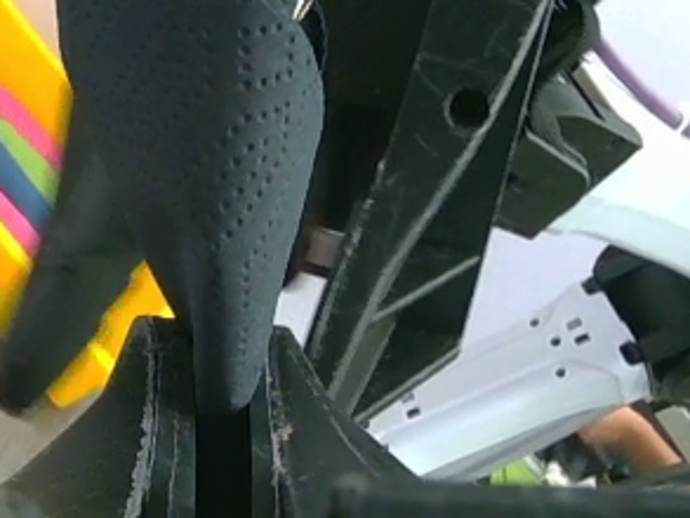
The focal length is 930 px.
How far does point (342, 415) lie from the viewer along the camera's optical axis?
0.101 meters

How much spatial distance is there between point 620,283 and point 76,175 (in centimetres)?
41.7

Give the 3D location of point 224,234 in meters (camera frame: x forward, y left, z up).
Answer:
(0.109, 0.014, 0.003)

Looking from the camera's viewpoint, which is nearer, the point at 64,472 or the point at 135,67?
the point at 64,472

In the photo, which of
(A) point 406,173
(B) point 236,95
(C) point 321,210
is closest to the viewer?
(B) point 236,95

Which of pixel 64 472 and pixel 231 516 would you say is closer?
pixel 64 472

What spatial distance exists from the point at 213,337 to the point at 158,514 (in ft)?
0.135

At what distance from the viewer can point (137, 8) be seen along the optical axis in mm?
100

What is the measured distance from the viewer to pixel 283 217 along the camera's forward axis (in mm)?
111

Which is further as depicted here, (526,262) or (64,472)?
(526,262)

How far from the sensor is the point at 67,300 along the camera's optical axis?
18.0 cm

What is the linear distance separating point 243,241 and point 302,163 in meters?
0.012

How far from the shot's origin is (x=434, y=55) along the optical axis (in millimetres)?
183

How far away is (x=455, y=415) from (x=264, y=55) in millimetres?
481

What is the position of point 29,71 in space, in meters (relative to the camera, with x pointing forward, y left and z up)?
(0.749, 0.265, 0.158)

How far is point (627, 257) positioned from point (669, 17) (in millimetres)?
306

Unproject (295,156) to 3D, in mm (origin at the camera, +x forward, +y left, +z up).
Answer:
(109, 6, 12)

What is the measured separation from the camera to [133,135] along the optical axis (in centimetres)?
10.7

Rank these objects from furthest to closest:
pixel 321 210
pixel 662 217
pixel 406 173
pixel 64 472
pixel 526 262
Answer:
1. pixel 526 262
2. pixel 662 217
3. pixel 321 210
4. pixel 406 173
5. pixel 64 472

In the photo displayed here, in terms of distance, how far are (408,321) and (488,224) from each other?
2.9 centimetres

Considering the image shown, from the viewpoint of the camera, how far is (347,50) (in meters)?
0.203

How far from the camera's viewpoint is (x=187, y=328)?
0.115 m

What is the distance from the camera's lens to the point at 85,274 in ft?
0.611
